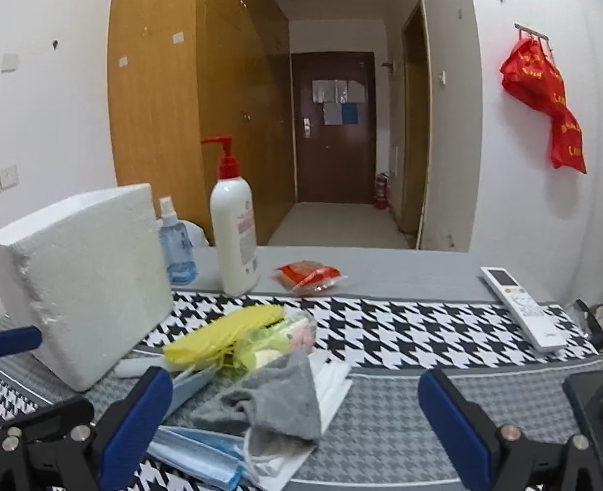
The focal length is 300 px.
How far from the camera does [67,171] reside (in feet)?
3.49

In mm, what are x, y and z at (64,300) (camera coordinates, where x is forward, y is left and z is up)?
(189, 203, -39)

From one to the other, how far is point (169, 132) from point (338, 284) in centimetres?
132.8

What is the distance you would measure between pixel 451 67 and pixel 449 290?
1.49m

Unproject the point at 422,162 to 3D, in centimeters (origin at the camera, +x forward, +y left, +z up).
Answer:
(250.1, -111.3, 78.6)

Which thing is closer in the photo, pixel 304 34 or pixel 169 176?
pixel 169 176

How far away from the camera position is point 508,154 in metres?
1.01

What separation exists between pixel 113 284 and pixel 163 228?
15.0 centimetres

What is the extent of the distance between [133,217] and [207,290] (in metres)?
0.16

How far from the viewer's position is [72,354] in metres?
0.19

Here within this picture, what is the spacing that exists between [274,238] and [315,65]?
2.35 metres

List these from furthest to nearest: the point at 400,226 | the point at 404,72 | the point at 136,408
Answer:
1. the point at 400,226
2. the point at 404,72
3. the point at 136,408

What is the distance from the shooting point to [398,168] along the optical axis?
2924 mm

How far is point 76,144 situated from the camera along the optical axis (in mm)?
1100

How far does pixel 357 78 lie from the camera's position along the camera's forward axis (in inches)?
128.65

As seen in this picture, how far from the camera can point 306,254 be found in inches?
19.15

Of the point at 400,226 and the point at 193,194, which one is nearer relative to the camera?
the point at 193,194

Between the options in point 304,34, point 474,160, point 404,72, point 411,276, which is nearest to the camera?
point 411,276

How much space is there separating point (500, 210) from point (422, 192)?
5.068 ft

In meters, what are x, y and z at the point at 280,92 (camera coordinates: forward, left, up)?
(2.940, 0.215, 1.692)

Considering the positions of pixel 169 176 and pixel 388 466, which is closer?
pixel 388 466

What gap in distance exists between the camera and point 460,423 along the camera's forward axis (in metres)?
0.07

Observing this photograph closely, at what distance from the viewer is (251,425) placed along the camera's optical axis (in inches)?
5.99
